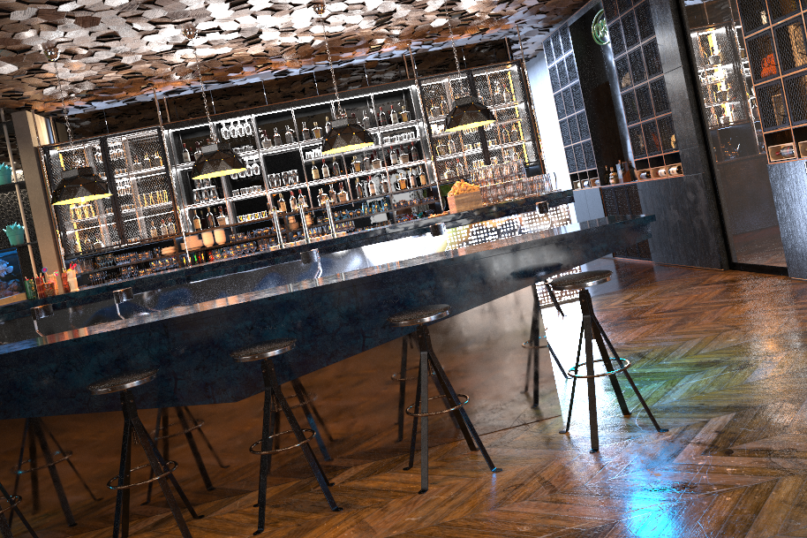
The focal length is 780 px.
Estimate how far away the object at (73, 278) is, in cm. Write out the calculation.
Endpoints: (70, 265), (74, 291)
True size: about 27.3 cm
Size in the image = sqrt((74 - 70)^2 + (291 - 265)^2) = 26 px
Distance from the camera = focal length * true size / size in the image = 780 * 27.3 / 26 = 819.0 cm
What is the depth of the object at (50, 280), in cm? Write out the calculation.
Endpoints: (46, 267), (49, 296)
True size: about 30.1 cm
Size in the image = sqrt((49 - 46)^2 + (296 - 267)^2) = 29 px
Distance from the camera = focal length * true size / size in the image = 780 * 30.1 / 29 = 809.6 cm
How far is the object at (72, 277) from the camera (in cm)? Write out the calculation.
Endpoints: (70, 266), (74, 291)
True size: about 25.6 cm
Size in the image = sqrt((74 - 70)^2 + (291 - 266)^2) = 25 px
Distance from the camera = focal length * true size / size in the image = 780 * 25.6 / 25 = 798.7 cm
